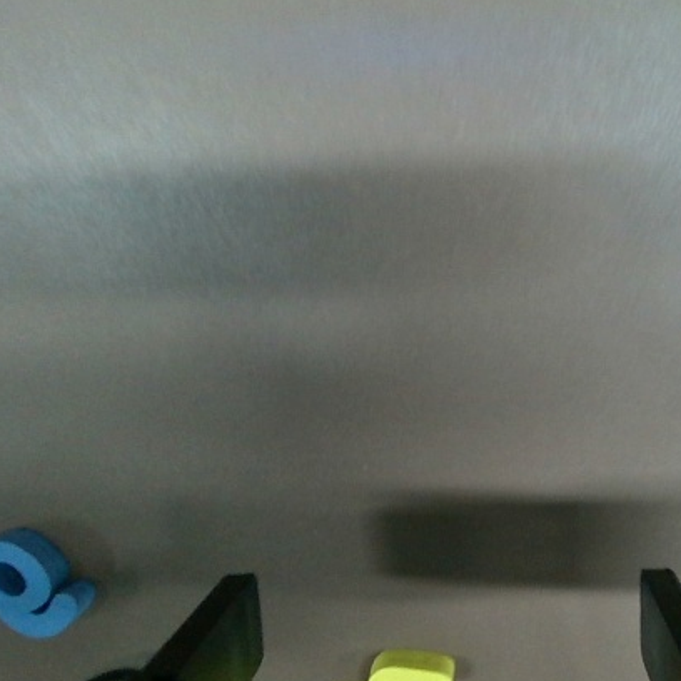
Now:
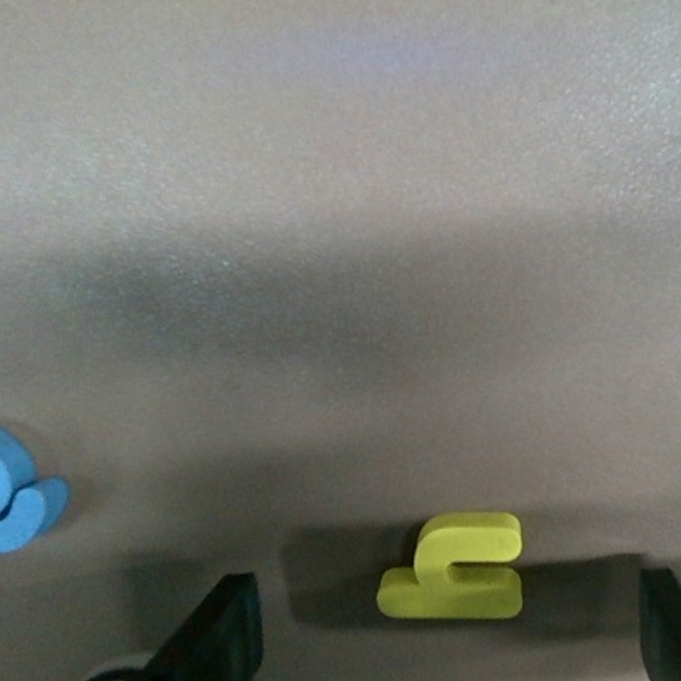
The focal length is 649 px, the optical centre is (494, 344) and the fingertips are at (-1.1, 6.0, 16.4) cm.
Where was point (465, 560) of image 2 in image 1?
out of view
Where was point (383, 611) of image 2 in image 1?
out of view
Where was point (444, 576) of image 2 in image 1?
out of view
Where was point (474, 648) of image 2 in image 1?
out of view
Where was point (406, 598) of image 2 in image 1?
out of view
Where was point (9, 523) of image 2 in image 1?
[48, 616]
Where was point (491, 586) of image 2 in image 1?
out of view
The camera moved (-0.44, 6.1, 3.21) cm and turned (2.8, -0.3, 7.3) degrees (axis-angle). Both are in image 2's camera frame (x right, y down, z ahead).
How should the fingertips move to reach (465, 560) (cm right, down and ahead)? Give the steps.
Match in image 1: out of view, so can't triangulate
Depth by eye ≈ 14.4 cm
Right of the camera = (x - centre x) · depth / focal length = (465 - 494) · 14.4 / 649 = -0.6 cm
Down from the camera = (y - centre y) · depth / focal length = (560 - 344) · 14.4 / 649 = 4.8 cm
Offset = (right, down, depth) - fingertips = (-0.6, 4.8, 14.4) - (-1.1, 6.0, 16.4) = (0.5, -1.2, -2.0) cm
Between the fingers? maybe
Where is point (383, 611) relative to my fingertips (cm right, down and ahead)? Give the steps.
Match in image 1: out of view, so can't triangulate
Depth by eye ≈ 14.8 cm
Right of the camera = (x - centre x) · depth / focal length = (383 - 494) · 14.8 / 649 = -2.5 cm
Down from the camera = (y - centre y) · depth / focal length = (611 - 344) · 14.8 / 649 = 6.1 cm
Offset = (right, down, depth) - fingertips = (-2.5, 6.1, 14.8) - (-1.1, 6.0, 16.4) = (-1.4, 0.1, -1.6) cm
Between the fingers? yes
